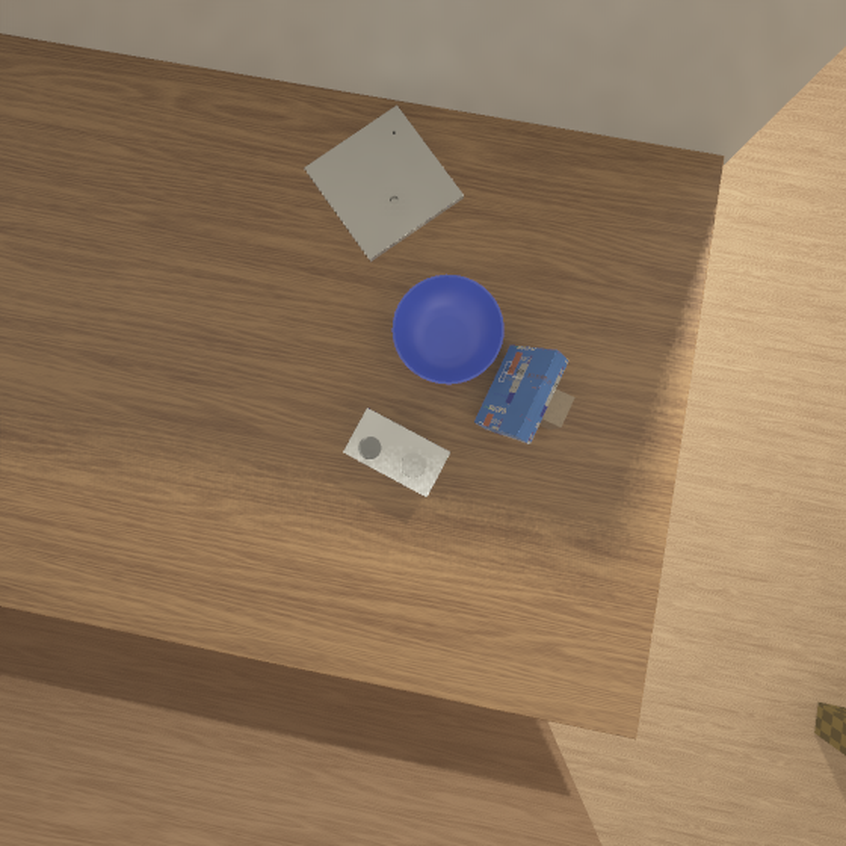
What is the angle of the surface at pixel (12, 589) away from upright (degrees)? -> ~90°
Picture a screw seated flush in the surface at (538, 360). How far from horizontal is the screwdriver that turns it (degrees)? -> ~40°
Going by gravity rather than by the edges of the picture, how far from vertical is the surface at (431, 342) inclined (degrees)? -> ~89°
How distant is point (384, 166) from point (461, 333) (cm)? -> ~27.2 centimetres
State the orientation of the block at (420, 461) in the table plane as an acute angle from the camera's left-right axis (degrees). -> ~28°
